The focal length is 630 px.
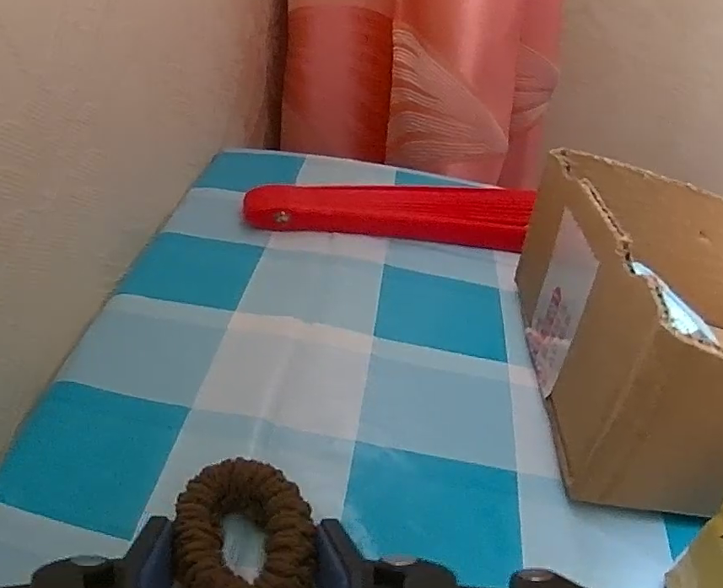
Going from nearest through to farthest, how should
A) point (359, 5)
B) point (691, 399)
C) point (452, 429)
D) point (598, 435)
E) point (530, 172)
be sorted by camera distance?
1. point (691, 399)
2. point (598, 435)
3. point (452, 429)
4. point (359, 5)
5. point (530, 172)

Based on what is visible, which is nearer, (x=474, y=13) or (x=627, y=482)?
(x=627, y=482)

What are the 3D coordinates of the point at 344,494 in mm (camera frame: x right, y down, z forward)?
(-4, 60, 182)

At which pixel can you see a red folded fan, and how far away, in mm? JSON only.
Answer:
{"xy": [389, 214], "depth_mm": 318}

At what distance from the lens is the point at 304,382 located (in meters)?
0.221

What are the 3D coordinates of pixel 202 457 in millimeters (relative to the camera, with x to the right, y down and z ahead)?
(-49, 50, 185)

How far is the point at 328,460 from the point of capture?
19.3cm

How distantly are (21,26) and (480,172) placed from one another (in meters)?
0.362

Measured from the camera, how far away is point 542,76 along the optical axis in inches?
20.98

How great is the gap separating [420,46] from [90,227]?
11.76 inches

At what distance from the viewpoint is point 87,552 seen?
149 millimetres

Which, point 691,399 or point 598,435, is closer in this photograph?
point 691,399

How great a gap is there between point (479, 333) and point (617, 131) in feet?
3.017

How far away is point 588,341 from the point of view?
0.651 ft

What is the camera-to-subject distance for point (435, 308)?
0.899 feet

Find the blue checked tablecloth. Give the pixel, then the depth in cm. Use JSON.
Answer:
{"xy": [296, 366], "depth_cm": 22.8}

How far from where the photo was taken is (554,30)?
51.4 cm

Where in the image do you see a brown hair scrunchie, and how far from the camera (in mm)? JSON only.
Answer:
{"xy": [245, 545], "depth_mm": 153}

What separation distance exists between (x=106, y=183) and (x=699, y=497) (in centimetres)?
24.5

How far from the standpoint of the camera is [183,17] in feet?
0.938
